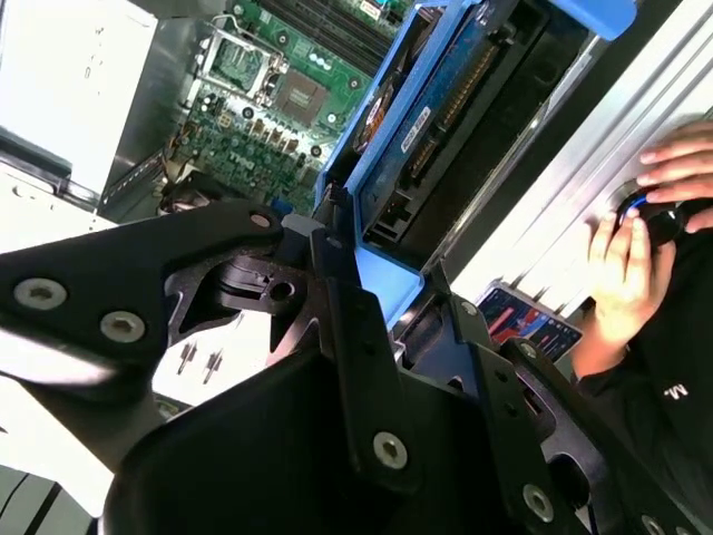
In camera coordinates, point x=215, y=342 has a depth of 57.8 cm.
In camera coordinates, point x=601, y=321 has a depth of 55.7 cm.
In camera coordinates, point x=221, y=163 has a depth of 44.5 cm.
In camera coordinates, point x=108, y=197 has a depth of 33.1 cm.
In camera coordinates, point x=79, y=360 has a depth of 6.1 cm.
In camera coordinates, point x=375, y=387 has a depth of 7.5 cm.
